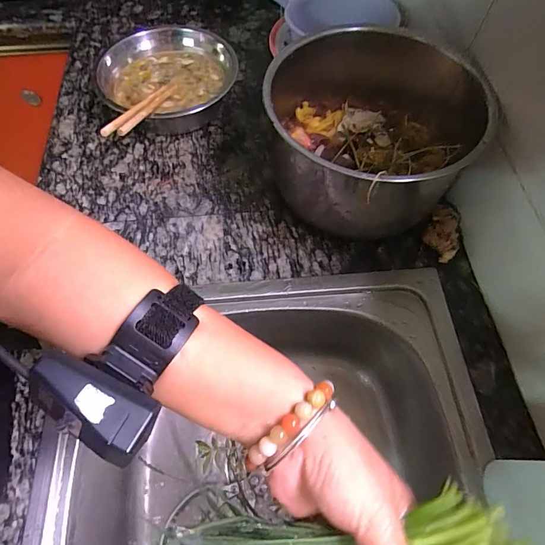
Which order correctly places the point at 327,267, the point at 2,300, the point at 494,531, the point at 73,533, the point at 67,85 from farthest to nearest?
1. the point at 67,85
2. the point at 327,267
3. the point at 73,533
4. the point at 2,300
5. the point at 494,531

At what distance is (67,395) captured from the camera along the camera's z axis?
7.34 inches

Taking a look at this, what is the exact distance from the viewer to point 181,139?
0.520m

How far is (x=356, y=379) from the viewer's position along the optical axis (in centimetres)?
49.2

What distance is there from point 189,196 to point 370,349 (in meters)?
0.300

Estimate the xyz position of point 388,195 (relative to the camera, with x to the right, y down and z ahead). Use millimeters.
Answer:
(133, -89, 418)

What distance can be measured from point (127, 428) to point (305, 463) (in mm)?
96

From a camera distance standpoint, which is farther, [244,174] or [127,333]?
[244,174]

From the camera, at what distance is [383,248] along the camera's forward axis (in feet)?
1.438

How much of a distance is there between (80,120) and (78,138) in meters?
0.036

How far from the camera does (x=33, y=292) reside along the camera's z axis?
0.210 meters

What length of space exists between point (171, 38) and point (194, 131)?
0.484 feet

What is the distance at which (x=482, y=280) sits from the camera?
0.412 metres

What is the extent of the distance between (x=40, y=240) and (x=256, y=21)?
613 millimetres

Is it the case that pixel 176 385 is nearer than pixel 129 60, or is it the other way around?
pixel 176 385

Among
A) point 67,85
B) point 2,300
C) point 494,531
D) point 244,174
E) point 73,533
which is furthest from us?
point 67,85

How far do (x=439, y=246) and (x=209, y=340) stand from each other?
31.4 cm

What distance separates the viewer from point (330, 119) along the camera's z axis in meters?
0.467

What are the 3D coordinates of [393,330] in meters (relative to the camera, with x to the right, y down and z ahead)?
(0.131, 0.063, 0.392)

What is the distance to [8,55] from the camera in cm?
69.9

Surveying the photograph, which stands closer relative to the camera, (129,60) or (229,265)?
(229,265)

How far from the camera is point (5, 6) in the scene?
627mm

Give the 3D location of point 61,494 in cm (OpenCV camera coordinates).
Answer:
(-18.9, 19.8, 32.5)
